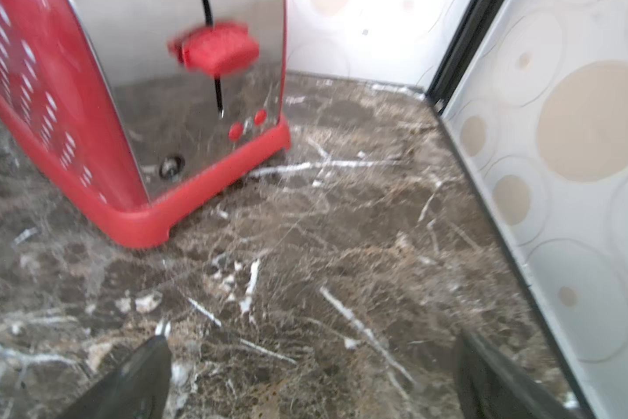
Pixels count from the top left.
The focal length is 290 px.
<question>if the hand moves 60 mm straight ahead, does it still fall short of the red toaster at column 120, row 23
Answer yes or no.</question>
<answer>yes</answer>
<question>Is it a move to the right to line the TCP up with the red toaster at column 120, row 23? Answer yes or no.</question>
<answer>no</answer>
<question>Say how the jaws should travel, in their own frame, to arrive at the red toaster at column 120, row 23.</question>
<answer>93 mm left, 88 mm up, 92 mm forward</answer>
